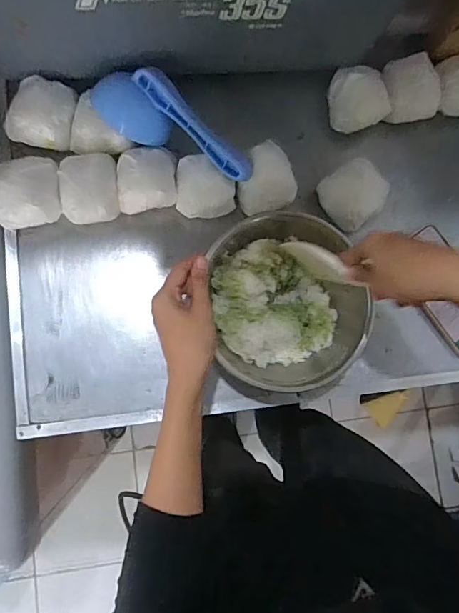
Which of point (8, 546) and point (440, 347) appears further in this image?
point (440, 347)

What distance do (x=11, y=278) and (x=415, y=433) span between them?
1248 mm

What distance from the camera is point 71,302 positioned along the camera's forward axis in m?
0.524

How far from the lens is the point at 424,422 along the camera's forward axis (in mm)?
1373

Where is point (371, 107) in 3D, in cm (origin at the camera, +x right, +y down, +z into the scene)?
(17.8, -24.9, 54.7)

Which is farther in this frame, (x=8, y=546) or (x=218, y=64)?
(x=218, y=64)

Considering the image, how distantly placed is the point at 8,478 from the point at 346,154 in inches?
22.49

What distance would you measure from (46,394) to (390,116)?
54.8 cm

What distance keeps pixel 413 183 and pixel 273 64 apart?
0.805ft

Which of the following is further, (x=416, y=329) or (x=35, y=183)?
(x=416, y=329)

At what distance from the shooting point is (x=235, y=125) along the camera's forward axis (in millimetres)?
578

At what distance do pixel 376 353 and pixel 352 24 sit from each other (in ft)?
1.333

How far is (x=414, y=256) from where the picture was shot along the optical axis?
35.0cm

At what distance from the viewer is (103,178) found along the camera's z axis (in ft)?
1.641

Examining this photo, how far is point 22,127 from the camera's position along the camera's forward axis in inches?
19.19

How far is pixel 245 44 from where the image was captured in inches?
21.29

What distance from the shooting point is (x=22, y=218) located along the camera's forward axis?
19.17 inches

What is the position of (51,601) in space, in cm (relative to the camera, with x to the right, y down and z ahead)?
(-50.6, 84.0, 124.7)

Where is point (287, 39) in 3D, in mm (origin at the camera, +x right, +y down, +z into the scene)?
(73, -335, 546)

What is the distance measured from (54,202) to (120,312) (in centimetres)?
14.8

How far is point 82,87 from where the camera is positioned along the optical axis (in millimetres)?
520
